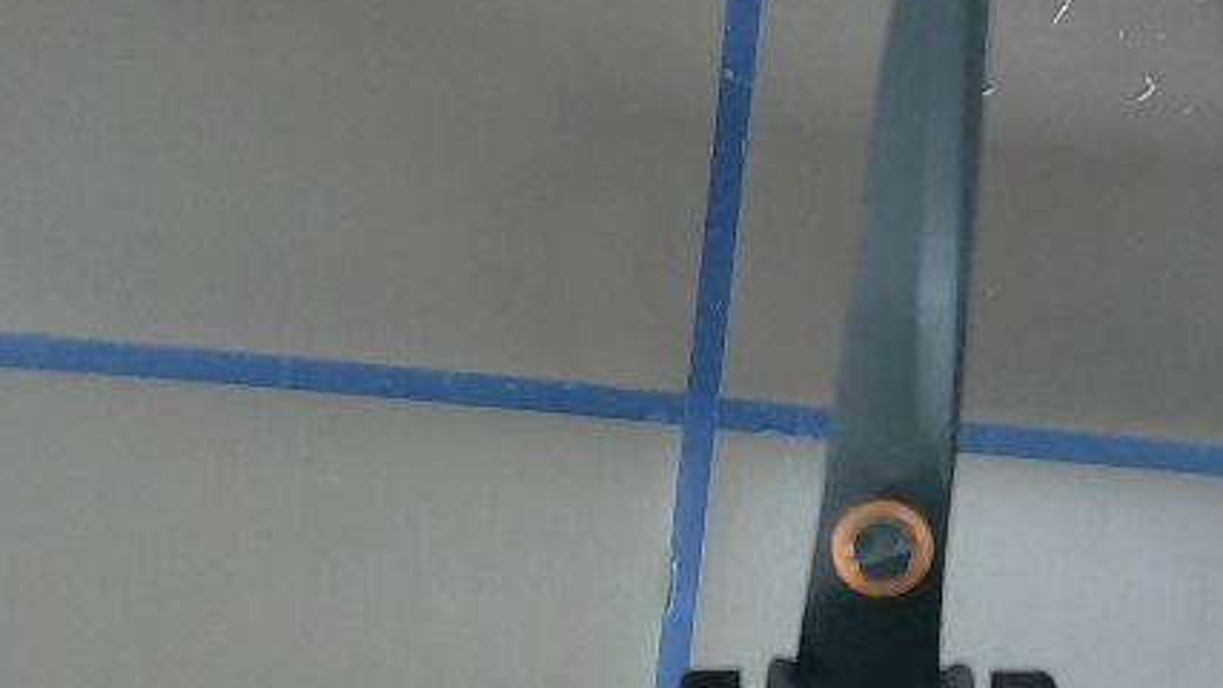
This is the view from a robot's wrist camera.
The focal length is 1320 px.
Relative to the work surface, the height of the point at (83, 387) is 0.000 m.
